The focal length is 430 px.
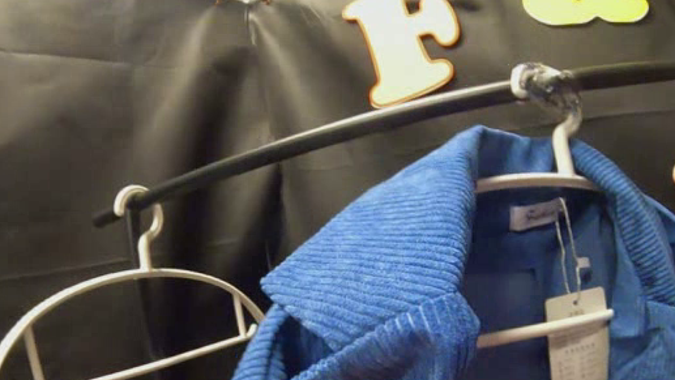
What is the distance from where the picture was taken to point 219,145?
2.540 ft

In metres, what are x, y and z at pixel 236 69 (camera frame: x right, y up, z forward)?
(-0.225, 0.316, 0.897)

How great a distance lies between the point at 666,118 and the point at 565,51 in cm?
21.0

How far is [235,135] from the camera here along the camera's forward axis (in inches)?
32.45

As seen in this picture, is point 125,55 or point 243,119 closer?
point 125,55

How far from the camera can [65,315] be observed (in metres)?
0.414

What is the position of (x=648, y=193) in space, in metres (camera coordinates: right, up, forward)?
(0.465, 0.019, 0.507)

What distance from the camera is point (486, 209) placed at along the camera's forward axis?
242 mm

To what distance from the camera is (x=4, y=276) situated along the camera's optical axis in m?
0.368

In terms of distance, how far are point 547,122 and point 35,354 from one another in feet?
2.391

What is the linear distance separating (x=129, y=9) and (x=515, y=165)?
782 millimetres

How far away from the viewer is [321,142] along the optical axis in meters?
0.312

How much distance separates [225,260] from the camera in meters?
0.702

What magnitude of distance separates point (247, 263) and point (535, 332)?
1.974ft

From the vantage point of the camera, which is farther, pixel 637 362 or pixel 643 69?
pixel 643 69

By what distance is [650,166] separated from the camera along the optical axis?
20.08 inches

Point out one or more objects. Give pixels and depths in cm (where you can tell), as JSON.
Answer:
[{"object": "black rail", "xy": [336, 132], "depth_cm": 30.6}, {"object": "paper tag", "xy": [579, 349], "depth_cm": 21.7}, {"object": "empty white hanger", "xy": [114, 329]}, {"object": "blue ribbed jacket", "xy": [363, 342], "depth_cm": 10.5}]

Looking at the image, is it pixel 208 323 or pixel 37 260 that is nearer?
pixel 37 260
